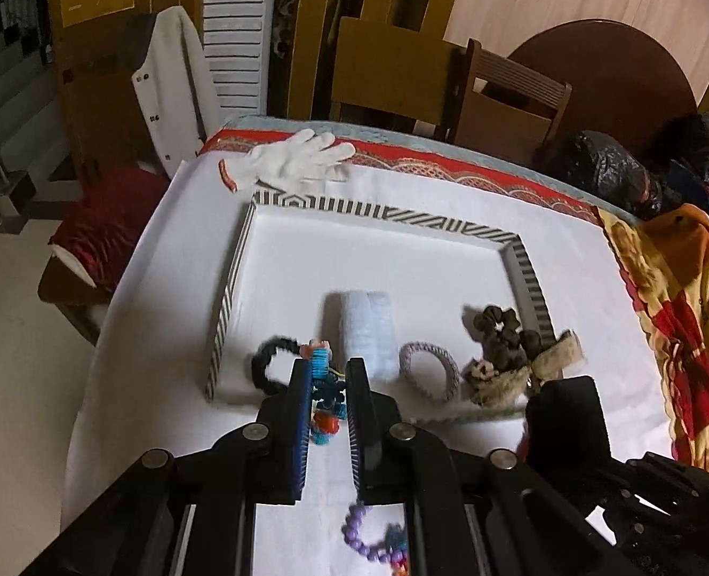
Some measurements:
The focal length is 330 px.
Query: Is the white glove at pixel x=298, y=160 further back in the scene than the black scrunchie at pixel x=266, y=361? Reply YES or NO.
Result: YES
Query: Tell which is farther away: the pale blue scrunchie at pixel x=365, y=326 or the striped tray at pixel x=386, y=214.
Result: Looks like the striped tray.
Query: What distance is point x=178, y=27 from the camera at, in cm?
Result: The depth is 52.1 centimetres.
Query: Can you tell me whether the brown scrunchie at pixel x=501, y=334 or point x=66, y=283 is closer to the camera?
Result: Looks like the brown scrunchie at pixel x=501, y=334.
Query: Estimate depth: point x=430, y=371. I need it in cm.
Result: Roughly 29.7 centimetres from the viewpoint.
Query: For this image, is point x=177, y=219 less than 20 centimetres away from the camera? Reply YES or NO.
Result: NO
